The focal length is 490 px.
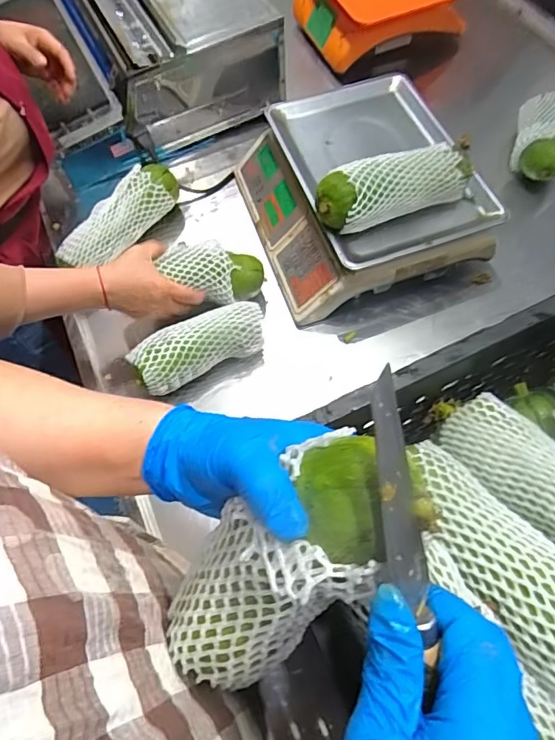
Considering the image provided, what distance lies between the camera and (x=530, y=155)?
2.596 ft

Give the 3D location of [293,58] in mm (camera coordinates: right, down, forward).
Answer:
(35, -686, 1056)

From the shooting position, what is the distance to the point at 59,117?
79.0cm

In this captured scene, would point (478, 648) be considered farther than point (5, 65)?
No

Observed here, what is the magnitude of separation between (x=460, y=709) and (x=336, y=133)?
0.770 m

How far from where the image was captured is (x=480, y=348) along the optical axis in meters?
0.394

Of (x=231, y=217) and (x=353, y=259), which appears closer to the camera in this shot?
(x=353, y=259)

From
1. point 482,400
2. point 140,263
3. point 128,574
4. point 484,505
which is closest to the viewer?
point 128,574

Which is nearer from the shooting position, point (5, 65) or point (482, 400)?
point (482, 400)

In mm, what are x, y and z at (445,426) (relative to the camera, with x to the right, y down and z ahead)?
(149, 50, 434)

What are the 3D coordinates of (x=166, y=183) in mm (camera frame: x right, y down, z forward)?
(-177, -297, 764)

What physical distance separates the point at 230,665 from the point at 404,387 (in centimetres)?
22.5

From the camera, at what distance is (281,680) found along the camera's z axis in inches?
21.46

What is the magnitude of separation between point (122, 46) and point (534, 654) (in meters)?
0.942

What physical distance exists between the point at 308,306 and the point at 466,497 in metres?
0.382

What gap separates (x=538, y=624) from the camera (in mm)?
322

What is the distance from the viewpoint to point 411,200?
2.114 feet

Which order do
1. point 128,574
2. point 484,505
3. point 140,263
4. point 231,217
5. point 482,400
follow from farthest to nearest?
1. point 231,217
2. point 140,263
3. point 482,400
4. point 484,505
5. point 128,574

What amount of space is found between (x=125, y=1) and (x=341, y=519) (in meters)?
0.947

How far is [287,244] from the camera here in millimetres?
737

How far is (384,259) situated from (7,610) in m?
0.572

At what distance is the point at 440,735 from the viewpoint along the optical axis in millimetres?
188

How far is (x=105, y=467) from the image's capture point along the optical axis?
1.015 feet
